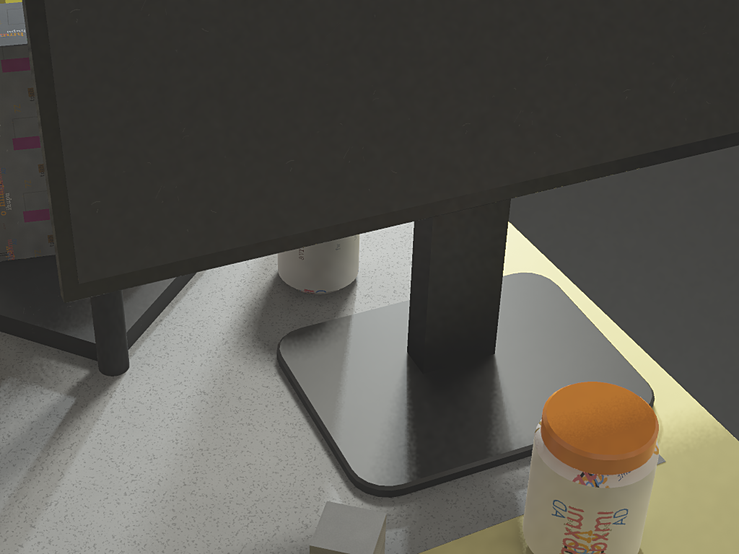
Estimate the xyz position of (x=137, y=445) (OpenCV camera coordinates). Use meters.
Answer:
(-0.148, 0.107, 0.886)

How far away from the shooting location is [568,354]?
956 mm

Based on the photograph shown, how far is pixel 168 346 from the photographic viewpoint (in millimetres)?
967

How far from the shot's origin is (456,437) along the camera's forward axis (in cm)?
88.6

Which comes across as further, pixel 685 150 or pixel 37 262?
pixel 37 262

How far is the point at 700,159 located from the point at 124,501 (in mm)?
1930

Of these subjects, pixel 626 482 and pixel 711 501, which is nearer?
pixel 626 482

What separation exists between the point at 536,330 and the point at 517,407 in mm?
85

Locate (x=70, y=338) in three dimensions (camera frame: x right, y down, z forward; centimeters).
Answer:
(-20.4, 4.2, 95.0)

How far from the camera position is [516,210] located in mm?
2426

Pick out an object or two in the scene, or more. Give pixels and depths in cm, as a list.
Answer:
- monitor (367, 148): 79.5 cm

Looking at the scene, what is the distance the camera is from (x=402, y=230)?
3.574 feet

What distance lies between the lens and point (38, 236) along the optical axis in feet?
3.31

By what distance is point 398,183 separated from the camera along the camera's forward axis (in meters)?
0.82

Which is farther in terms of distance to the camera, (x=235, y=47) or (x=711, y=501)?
(x=711, y=501)

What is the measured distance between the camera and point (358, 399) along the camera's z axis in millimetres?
912

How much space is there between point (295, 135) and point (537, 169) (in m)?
0.17

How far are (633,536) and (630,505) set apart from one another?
3.1 centimetres
